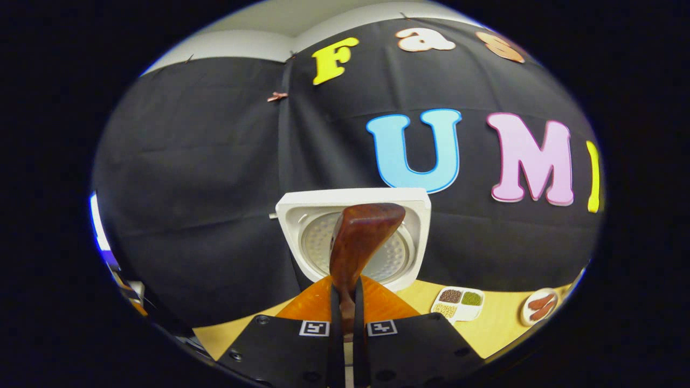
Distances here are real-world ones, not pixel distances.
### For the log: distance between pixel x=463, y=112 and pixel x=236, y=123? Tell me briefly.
Somewhere around 108.9 cm.

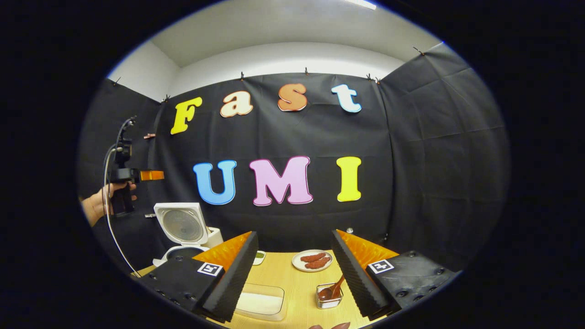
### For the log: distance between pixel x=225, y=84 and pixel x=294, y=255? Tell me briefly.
Somewhere around 141.1 cm.

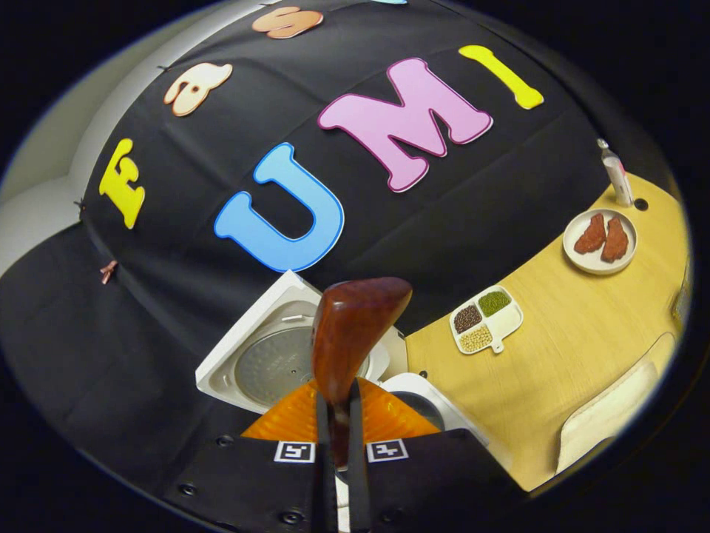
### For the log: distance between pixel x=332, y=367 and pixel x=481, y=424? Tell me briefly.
Somewhere around 40.1 cm.

